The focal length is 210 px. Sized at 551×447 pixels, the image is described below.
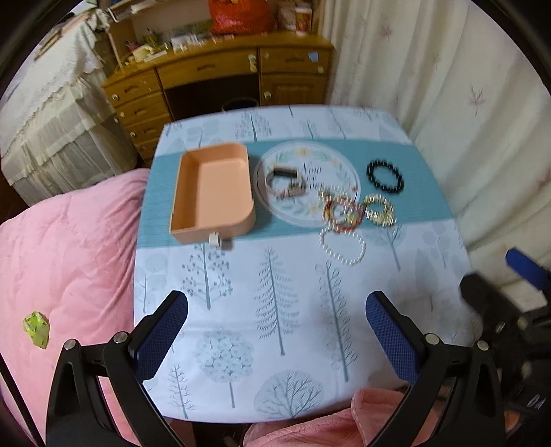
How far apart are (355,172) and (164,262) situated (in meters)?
0.395

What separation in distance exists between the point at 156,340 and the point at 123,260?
532 millimetres

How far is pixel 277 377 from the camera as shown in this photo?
0.249 m

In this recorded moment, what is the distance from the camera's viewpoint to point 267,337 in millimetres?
274

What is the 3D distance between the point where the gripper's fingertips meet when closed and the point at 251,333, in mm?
184

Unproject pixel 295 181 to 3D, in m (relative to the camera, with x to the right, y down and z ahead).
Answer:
(0.040, -0.095, 0.382)

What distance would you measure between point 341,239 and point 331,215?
4.6 centimetres

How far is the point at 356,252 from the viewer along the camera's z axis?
1.070ft

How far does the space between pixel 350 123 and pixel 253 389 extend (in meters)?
0.596

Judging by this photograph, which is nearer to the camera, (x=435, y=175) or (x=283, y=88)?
(x=435, y=175)

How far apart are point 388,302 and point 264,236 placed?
258 mm

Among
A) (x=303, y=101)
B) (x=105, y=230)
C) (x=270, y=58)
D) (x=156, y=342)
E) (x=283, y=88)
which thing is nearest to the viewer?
(x=156, y=342)

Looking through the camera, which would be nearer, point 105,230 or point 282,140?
point 282,140

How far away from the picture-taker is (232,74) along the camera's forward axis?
2.575 ft

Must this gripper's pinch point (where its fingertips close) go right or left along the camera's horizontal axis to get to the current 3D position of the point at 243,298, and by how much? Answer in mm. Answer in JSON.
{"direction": "left", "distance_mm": 45}

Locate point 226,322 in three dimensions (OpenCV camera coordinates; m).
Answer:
(-0.069, 0.129, 0.283)

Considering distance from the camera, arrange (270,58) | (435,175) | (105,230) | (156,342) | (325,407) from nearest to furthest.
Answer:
(156,342), (325,407), (435,175), (105,230), (270,58)

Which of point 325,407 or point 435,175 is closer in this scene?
point 325,407

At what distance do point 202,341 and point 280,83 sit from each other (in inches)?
42.60

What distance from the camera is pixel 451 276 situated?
0.991 feet

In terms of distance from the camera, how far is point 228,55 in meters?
0.687

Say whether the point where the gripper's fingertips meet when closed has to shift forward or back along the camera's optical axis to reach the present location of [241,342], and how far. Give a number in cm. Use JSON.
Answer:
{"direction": "forward", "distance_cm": 14.0}

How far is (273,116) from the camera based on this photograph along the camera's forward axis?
471 mm

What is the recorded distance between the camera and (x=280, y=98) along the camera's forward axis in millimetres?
941

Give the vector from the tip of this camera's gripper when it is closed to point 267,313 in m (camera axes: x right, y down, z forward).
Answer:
(-0.010, 0.081, 0.158)

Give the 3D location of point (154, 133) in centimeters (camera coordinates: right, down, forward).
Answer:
(-71.4, -59.4, 101.9)

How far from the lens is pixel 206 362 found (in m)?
0.256
